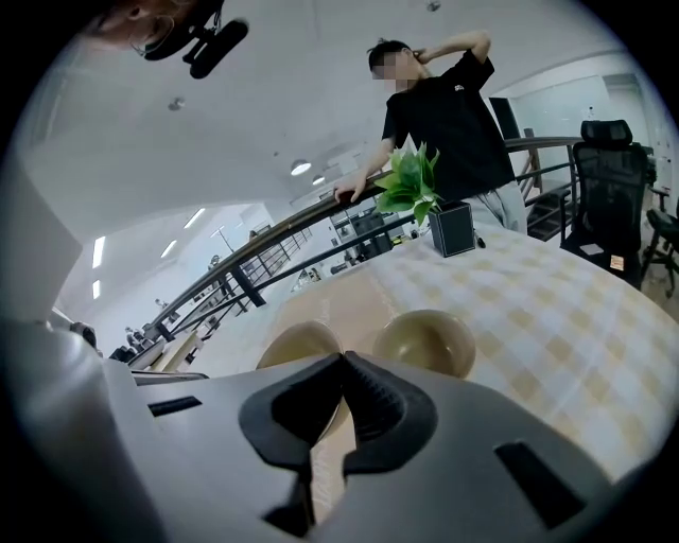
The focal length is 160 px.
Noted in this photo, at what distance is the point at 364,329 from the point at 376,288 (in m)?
0.13

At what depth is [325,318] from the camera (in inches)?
14.72

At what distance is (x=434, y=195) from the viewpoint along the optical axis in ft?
0.82

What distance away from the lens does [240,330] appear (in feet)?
1.72

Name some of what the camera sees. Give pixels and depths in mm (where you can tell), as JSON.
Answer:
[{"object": "person", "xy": [451, 106]}, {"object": "black chair", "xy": [610, 180]}, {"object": "potted plant", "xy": [416, 182], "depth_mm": 266}]

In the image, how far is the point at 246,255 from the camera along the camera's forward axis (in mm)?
755

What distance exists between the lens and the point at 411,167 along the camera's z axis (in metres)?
0.25

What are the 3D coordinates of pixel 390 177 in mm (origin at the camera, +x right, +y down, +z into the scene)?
(97, -195, 294)

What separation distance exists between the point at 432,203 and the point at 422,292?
0.569 ft

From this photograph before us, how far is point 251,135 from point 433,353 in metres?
4.20

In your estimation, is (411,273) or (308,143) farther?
(308,143)

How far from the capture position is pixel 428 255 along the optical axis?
0.41 meters

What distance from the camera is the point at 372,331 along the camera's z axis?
0.914ft

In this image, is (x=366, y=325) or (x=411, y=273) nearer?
(x=366, y=325)

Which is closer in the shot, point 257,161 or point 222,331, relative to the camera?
point 222,331

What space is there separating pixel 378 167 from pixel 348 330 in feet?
2.12

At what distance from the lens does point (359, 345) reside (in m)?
0.26

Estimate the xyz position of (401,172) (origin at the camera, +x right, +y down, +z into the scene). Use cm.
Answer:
(11.3, -19.6, 27.4)
